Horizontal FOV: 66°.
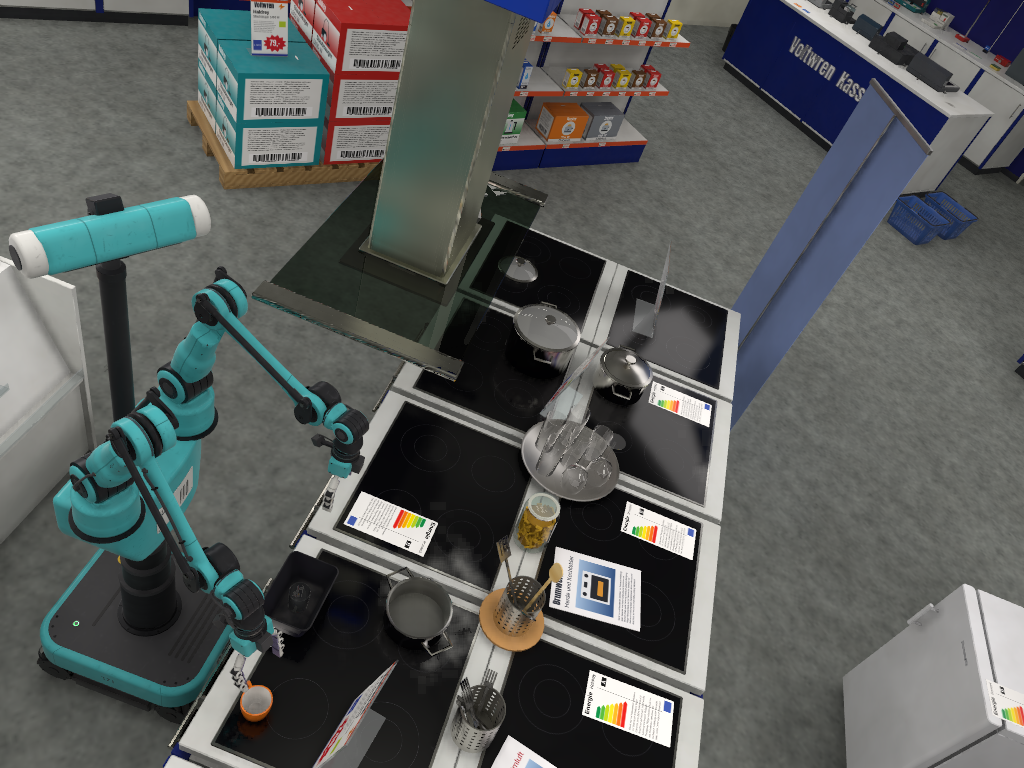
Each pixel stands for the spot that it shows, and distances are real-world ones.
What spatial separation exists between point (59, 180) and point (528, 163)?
10.003ft

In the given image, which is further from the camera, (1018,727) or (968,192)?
(968,192)

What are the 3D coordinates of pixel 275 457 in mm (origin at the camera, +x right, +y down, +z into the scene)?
(-1046, 325, 3504)

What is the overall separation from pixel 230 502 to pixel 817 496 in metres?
3.00

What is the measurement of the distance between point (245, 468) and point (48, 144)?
257.4cm

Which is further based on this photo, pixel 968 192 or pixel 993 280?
pixel 968 192

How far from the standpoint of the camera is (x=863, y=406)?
16.361 ft

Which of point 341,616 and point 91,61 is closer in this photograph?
point 341,616

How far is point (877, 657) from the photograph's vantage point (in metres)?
3.27

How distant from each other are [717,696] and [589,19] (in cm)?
418.5

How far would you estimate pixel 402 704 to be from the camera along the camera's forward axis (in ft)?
6.51

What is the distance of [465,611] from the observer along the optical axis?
86.96 inches

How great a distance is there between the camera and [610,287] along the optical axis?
3.50 metres

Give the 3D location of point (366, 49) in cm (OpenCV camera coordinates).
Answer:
(-83.5, -191.9, 454.5)

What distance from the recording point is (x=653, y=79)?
5909 millimetres

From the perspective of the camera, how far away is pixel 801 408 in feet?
15.74

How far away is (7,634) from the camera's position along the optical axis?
270.4 centimetres

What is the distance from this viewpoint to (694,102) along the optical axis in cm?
767.6

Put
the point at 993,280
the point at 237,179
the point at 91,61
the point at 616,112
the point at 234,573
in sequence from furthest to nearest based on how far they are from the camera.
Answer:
the point at 993,280 > the point at 616,112 > the point at 91,61 > the point at 237,179 > the point at 234,573

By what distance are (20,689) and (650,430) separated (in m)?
2.30

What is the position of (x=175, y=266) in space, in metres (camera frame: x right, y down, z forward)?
(-1.765, -0.616, 4.157)

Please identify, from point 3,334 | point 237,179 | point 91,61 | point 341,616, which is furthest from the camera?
point 91,61

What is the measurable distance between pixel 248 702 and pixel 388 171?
139.0 cm
